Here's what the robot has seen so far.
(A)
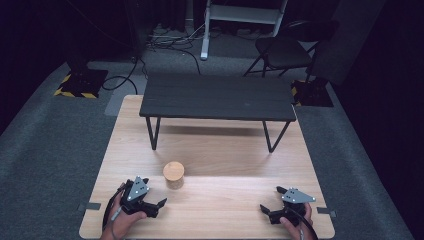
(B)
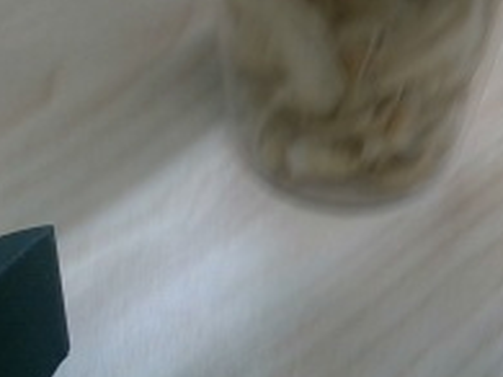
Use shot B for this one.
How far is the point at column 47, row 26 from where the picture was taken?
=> 224 mm
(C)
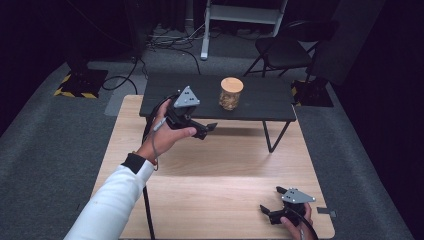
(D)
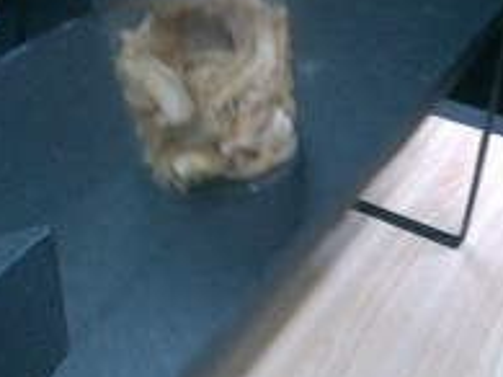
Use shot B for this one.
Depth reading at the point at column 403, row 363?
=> 133 mm
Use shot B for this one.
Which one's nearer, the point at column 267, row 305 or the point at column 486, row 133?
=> the point at column 267, row 305
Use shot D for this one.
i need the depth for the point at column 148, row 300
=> 189 mm
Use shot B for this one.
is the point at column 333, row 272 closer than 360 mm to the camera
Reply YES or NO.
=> YES
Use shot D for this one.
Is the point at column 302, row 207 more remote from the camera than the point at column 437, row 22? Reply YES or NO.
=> NO
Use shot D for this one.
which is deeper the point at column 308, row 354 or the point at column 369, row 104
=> the point at column 308, row 354
